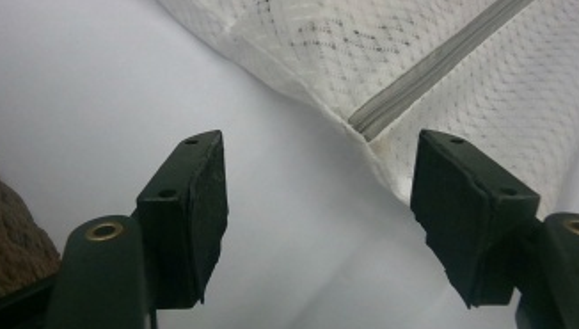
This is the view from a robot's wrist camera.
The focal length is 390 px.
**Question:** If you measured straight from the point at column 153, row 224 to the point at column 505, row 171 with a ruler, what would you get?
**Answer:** Around 2.9 in

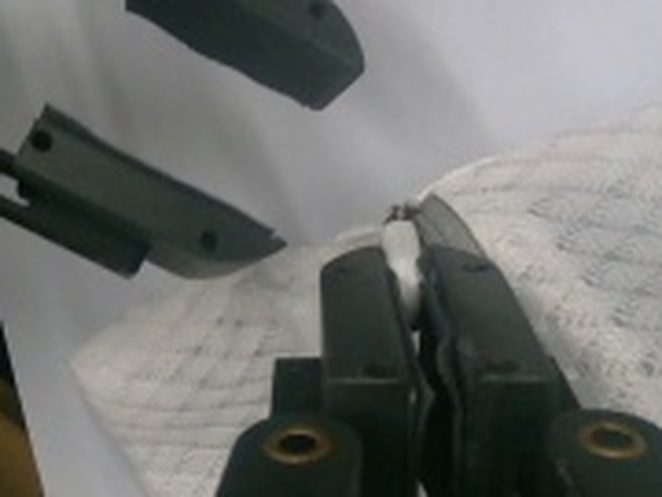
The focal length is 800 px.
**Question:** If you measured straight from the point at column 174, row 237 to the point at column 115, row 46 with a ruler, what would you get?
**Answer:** Around 4.1 in

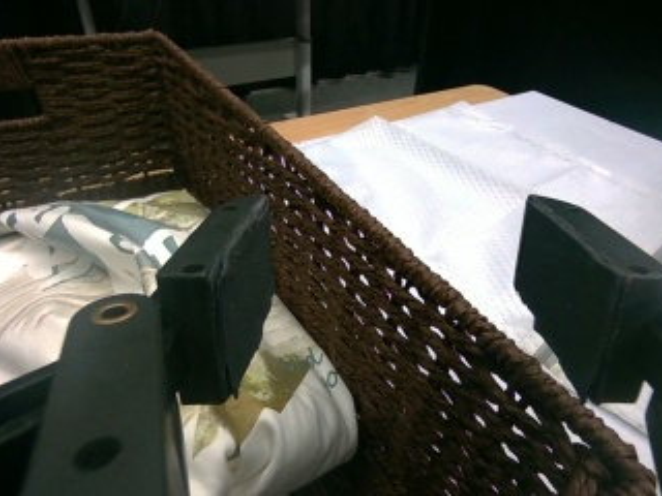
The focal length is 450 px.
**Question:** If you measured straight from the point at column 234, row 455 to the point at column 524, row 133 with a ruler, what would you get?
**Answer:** Around 20.3 in

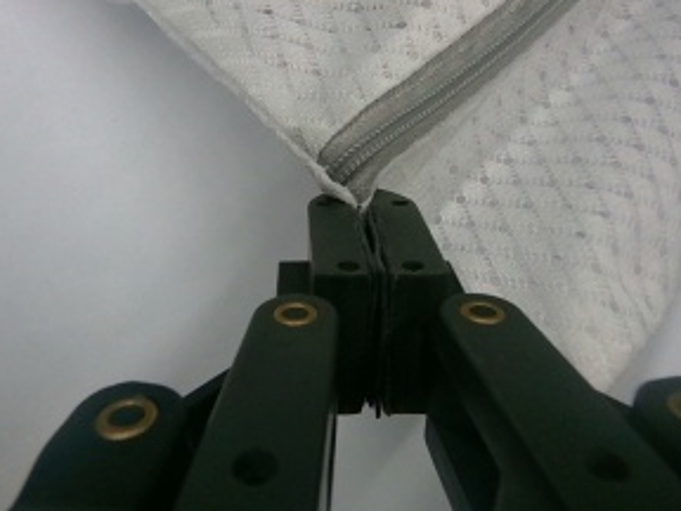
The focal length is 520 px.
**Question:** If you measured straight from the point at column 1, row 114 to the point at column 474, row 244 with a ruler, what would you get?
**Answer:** Around 5.9 in

